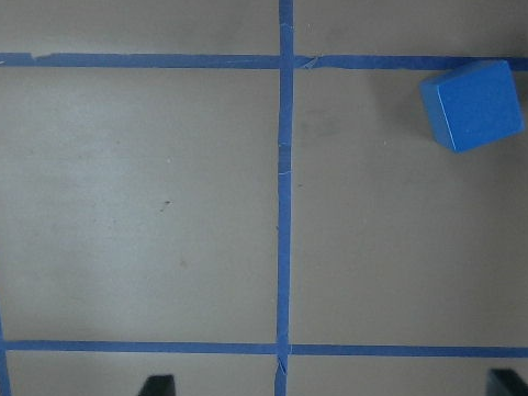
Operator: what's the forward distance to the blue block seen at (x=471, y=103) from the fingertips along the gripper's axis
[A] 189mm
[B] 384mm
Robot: A
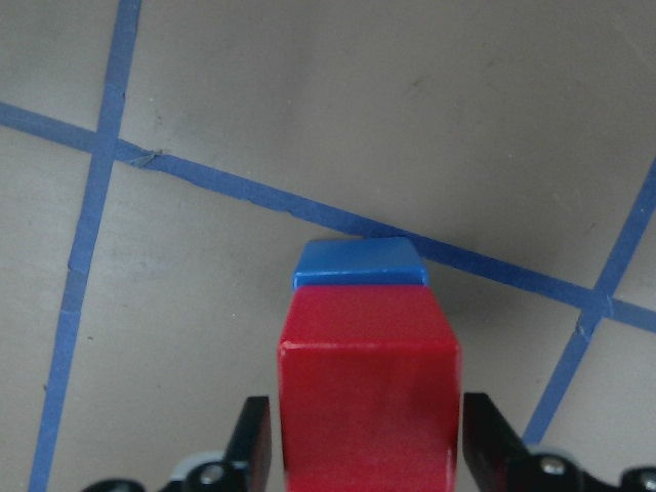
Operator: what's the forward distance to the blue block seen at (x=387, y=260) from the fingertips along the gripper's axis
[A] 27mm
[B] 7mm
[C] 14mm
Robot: A
